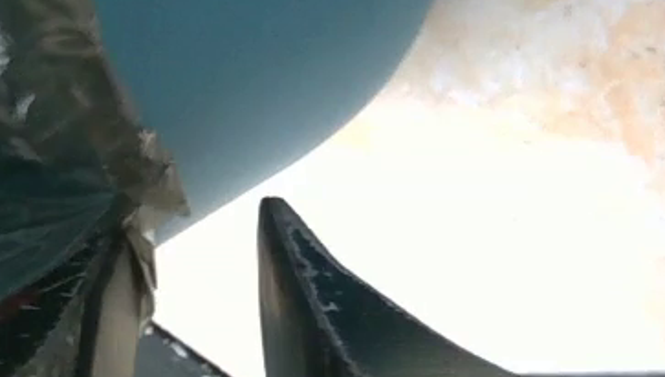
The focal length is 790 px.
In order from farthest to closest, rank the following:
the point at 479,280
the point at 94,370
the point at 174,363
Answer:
the point at 174,363 > the point at 479,280 > the point at 94,370

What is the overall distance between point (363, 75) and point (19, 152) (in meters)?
0.089

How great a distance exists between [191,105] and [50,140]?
0.030 metres

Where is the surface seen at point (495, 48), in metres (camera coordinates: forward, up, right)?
(0.248, 0.043, 0.049)

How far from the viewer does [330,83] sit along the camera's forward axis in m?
0.177

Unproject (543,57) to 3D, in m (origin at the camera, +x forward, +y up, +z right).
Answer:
(0.239, 0.039, 0.061)

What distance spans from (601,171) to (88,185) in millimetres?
163

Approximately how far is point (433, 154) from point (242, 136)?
13.1 centimetres

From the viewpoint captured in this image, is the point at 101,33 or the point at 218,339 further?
the point at 218,339

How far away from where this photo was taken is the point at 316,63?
6.59 inches

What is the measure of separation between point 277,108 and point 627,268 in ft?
0.441

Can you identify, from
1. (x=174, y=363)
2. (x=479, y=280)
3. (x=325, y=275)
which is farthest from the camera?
(x=174, y=363)

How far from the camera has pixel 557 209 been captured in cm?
25.8

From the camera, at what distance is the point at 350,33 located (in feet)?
0.566

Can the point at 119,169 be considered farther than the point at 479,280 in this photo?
No

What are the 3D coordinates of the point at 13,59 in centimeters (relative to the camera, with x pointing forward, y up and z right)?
(11.3, 1.9, -4.8)

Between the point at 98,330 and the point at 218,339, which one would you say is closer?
the point at 98,330

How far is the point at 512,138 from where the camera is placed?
258mm

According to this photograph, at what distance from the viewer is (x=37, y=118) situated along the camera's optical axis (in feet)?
0.394

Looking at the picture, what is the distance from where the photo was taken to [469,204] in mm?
280

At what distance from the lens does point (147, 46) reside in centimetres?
13.3

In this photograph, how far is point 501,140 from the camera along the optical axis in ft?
0.854

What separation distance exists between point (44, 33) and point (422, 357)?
0.071 metres
